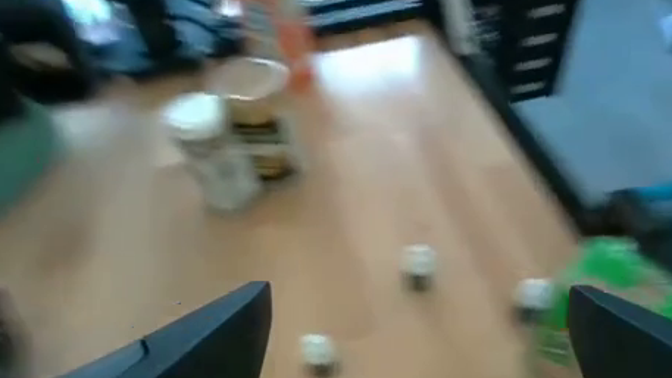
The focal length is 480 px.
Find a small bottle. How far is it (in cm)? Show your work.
Pixel: (219, 166)
Edges: (186, 96), (241, 208)
Apparent size = sqrt((241 - 186)^2 + (208 - 96)^2) = 125 px
True size: about 11.2 cm
Depth = focal length * true size / apparent size = 480 * 11.2 / 125 = 43.0 cm
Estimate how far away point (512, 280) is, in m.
0.39
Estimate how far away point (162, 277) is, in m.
0.41
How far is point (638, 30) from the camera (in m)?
2.13
